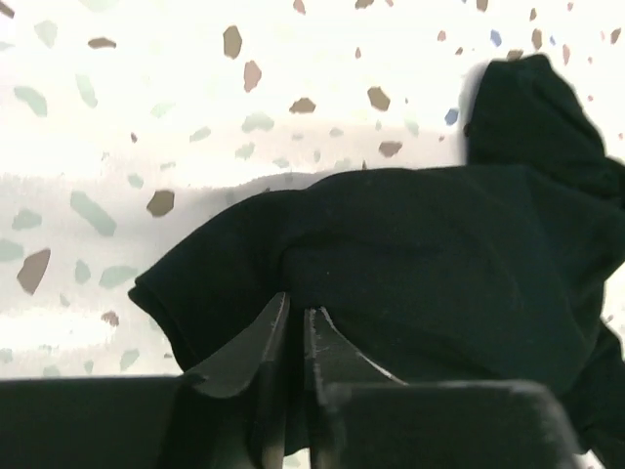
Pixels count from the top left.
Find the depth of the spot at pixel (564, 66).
14.1 inches

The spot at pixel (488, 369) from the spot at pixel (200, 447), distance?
11.5 inches

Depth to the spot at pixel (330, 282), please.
8.4 inches

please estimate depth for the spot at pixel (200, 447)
1.4 inches

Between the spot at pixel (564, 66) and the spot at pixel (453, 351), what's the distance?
11.6 inches

